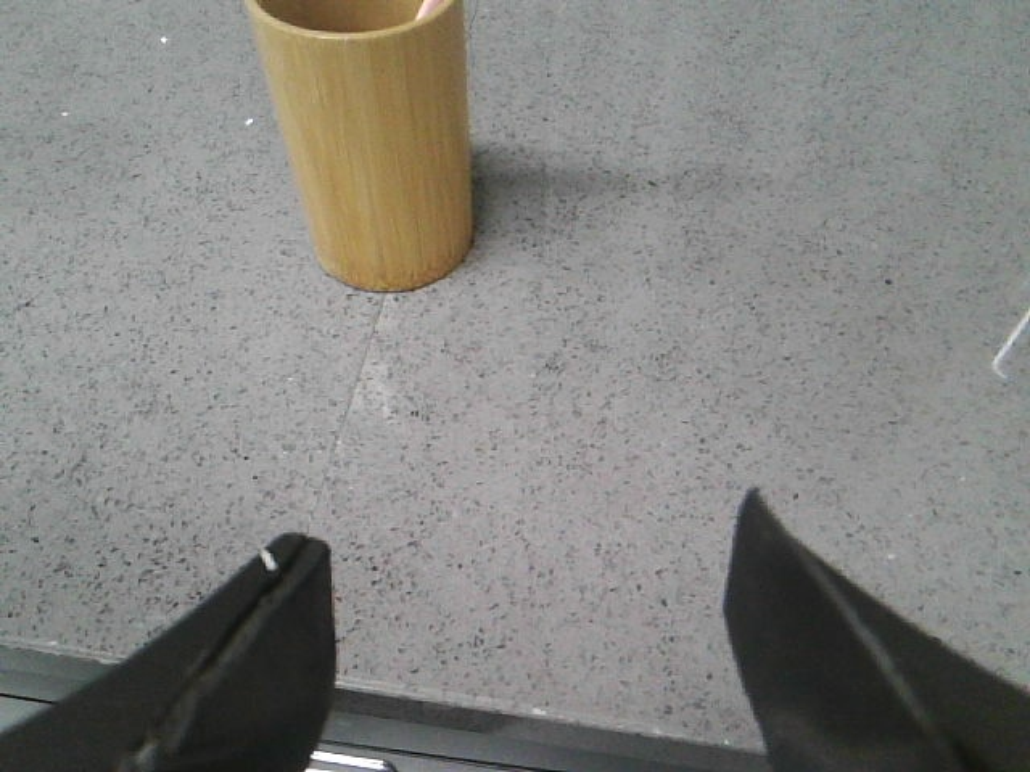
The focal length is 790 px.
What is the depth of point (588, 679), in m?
0.273
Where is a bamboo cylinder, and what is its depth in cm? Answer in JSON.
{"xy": [366, 79], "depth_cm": 28.6}
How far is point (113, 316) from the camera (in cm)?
37.2
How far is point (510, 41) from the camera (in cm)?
50.8
